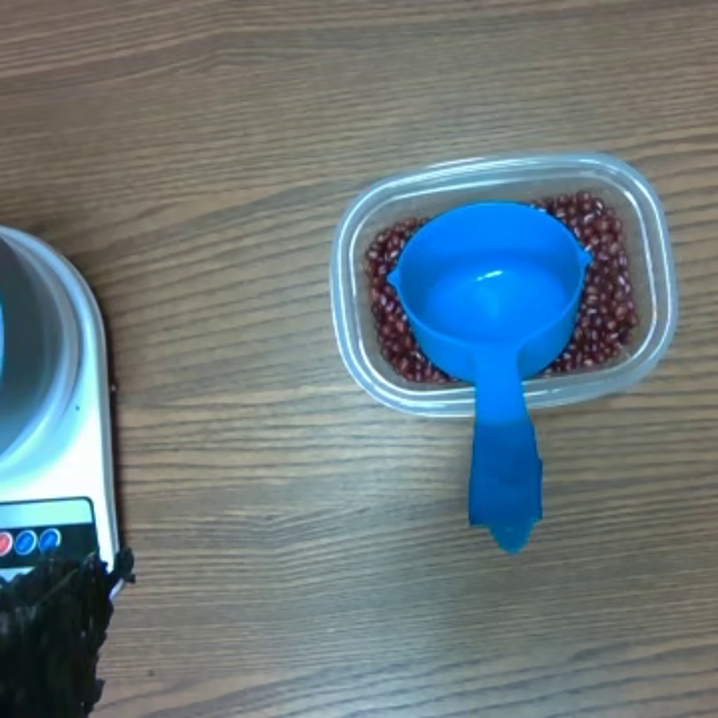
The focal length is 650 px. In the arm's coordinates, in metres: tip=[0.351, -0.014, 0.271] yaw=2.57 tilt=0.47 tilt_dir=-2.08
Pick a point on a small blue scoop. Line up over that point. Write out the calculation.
Small blue scoop: pixel (489, 270)
Where the gripper would land: (448, 435)
Error right in the picture ≈ 0.021 m
Error up in the picture ≈ 0.089 m
Picture right, in the arm's axes = (cos(yaw), sin(yaw)) = (cos(2.57), sin(2.57)) = (-0.841, 0.541)
Picture up, in the arm's axes = (-sin(yaw), cos(yaw)) = (-0.541, -0.841)
Move = error right × picture right + error up × picture up = 0.021 × (-0.841, 0.541) + 0.089 × (-0.541, -0.841) = (-0.066, -0.063) m
New position = tip + move = (0.351, -0.014) + (-0.066, -0.063) = (0.285, -0.077) m
Length of the move = √((-0.066)² + (-0.063)²) = 0.091 m
Lined up to begin with (within 0.02 m)? 0.091 ≥ 0.02, so no
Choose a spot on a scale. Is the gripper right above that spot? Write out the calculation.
Scale: pixel (24, 515)
Where the gripper would land: (448, 435)
Error right in the picture ≈ -0.241 m
Error up in the picture ≈ -0.045 m
Picture right, in the arm's axes = (cos(yaw), sin(yaw)) = (cos(2.57), sin(2.57)) = (-0.841, 0.541)
Picture up, in the arm's axes = (-sin(yaw), cos(yaw)) = (-0.541, -0.841)
Move = error right × picture right + error up × picture up = -0.241 × (-0.841, 0.541) + (-0.045) × (-0.541, -0.841) = (0.227, -0.093) m
New position = tip + move = (0.351, -0.014) + (0.227, -0.093) = (0.578, -0.107) m
Length of the move = √(0.227² + (-0.093)²) = 0.245 m
Lined up (within 0.02 m)? 0.245 ≥ 0.02, so no
